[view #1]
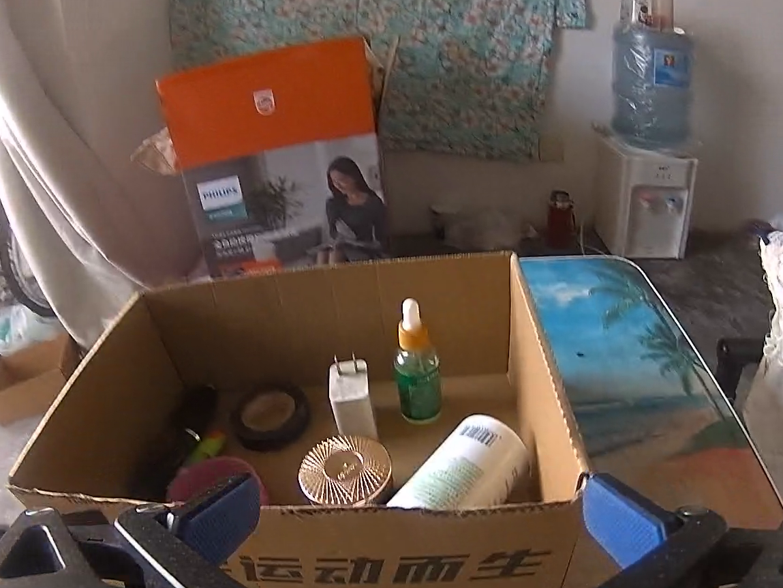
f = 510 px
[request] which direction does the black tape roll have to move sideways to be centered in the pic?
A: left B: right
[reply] B
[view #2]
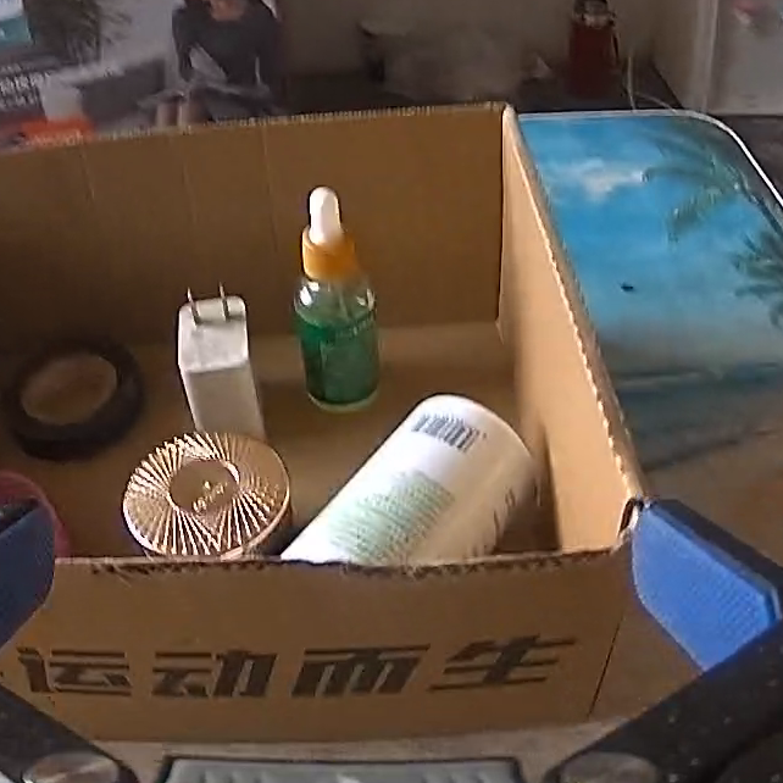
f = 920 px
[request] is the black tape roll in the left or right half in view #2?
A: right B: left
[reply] B
